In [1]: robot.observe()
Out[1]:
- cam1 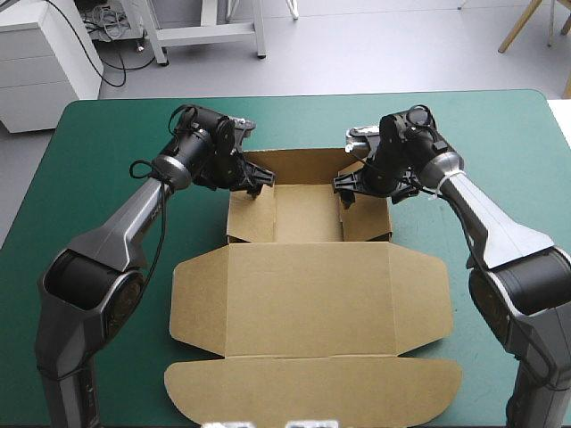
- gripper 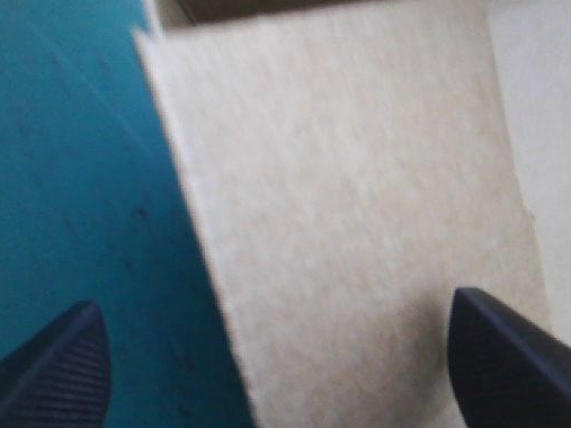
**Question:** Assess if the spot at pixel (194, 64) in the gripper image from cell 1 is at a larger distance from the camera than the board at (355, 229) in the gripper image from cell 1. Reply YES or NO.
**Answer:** NO

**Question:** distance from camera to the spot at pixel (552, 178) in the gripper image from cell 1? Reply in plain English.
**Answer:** 0.209 m from the camera.

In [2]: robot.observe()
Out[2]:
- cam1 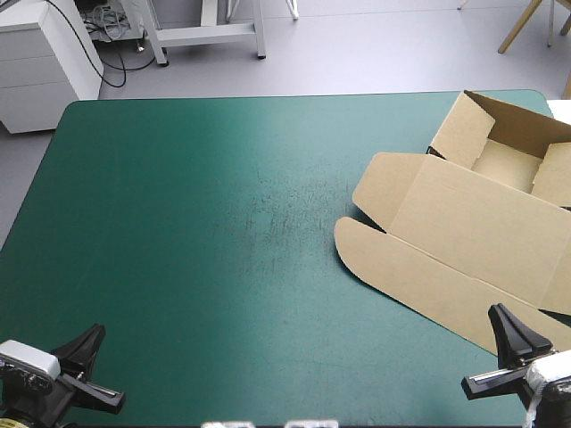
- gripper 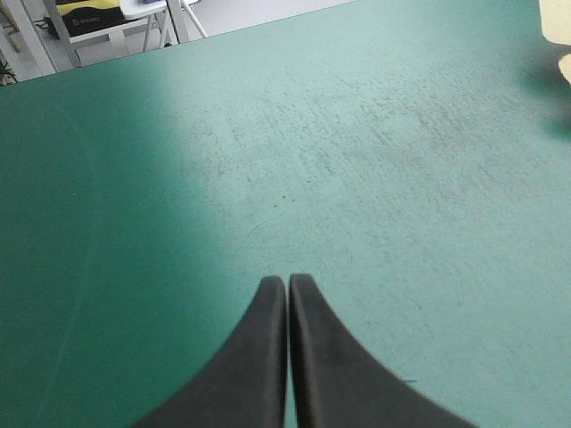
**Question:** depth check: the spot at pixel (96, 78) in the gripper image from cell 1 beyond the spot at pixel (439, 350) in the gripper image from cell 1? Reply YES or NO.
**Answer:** YES

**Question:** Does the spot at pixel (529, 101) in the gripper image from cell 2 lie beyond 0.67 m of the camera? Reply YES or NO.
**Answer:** NO

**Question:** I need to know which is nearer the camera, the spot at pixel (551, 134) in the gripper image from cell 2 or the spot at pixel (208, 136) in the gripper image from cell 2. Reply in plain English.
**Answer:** The spot at pixel (551, 134) in the gripper image from cell 2, it seems.

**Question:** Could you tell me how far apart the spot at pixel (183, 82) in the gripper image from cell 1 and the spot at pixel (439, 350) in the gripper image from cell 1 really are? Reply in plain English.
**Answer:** They're about 0.083 m apart.

